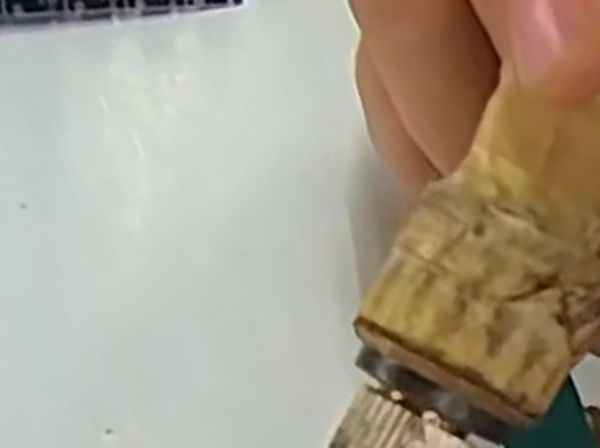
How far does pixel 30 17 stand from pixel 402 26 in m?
0.098

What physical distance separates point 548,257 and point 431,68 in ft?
0.126

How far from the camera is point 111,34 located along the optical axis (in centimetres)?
22.1

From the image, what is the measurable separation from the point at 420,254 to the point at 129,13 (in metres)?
0.120

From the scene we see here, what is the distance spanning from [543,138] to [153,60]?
0.387ft

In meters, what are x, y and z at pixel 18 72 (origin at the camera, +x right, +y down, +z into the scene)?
(-0.051, -0.027, 0.216)

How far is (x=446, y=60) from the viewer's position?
0.142m

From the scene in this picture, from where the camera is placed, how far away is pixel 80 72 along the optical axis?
0.714 ft

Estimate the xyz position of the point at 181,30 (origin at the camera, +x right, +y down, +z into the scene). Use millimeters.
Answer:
(-22, -36, 223)

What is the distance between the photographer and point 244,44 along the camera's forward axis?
0.733 feet

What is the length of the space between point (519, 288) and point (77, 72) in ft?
0.413

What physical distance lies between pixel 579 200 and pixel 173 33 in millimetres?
122

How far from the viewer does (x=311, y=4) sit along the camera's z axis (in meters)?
0.230

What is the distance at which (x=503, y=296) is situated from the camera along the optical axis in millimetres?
112

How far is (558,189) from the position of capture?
0.116m

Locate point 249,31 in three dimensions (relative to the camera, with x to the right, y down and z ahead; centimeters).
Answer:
(-0.9, -3.6, 22.5)

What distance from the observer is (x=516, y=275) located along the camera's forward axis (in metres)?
0.113

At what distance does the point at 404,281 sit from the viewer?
0.382 ft
